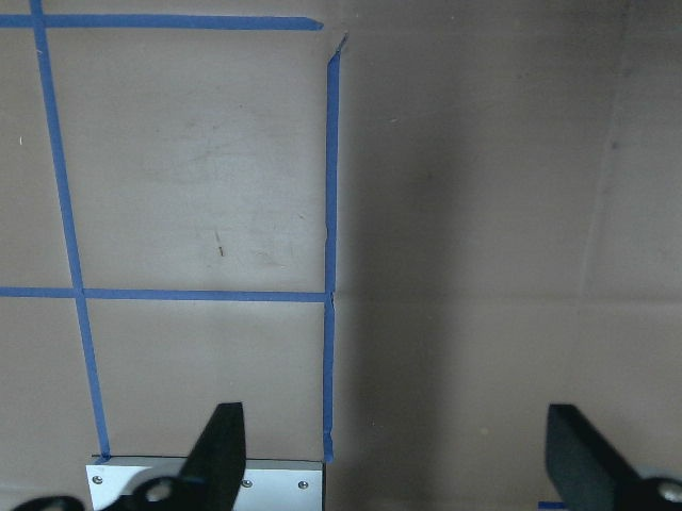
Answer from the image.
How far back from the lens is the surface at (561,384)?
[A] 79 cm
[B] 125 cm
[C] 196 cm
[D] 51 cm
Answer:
D
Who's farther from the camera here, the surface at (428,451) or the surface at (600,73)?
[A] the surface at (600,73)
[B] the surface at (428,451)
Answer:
B
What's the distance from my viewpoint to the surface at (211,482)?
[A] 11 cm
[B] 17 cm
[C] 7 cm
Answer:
A
